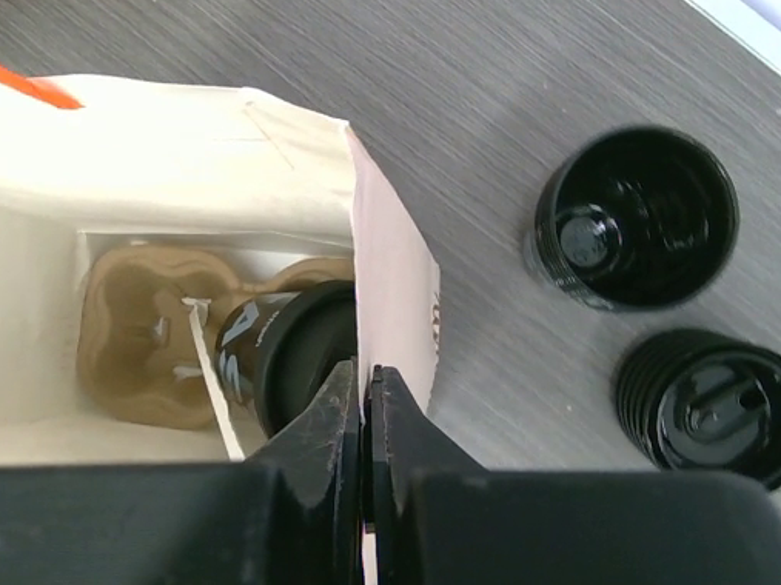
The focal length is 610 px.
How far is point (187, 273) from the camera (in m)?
0.36
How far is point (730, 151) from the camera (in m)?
0.40
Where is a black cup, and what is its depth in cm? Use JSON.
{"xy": [635, 216], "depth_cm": 34.6}
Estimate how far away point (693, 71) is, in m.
0.41
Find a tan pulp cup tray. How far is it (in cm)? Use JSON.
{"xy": [139, 373], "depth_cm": 37.3}
